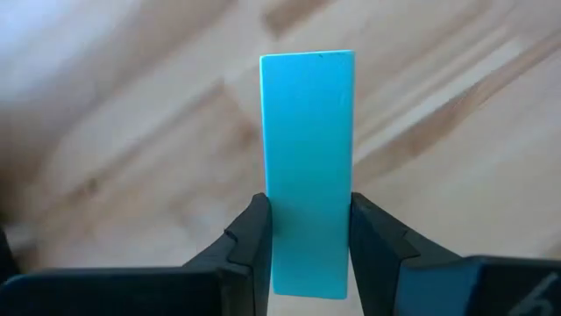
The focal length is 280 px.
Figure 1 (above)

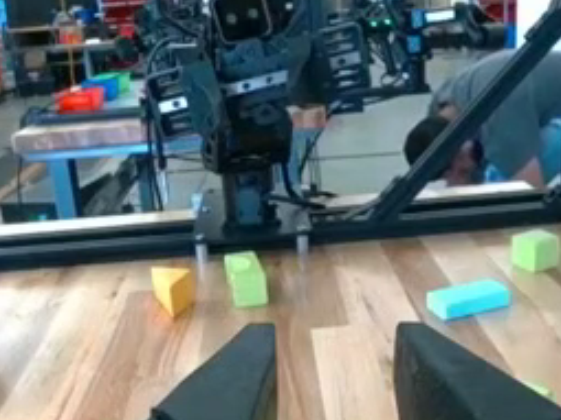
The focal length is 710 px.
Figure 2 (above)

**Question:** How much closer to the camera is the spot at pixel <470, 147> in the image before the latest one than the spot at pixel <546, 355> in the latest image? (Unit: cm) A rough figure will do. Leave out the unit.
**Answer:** 34

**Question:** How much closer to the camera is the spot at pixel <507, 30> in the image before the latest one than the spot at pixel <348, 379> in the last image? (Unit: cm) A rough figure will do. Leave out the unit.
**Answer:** 33

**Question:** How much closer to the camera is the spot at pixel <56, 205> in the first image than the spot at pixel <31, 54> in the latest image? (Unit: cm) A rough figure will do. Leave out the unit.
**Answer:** 475

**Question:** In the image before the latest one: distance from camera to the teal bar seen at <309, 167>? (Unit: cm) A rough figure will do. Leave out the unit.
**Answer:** 9

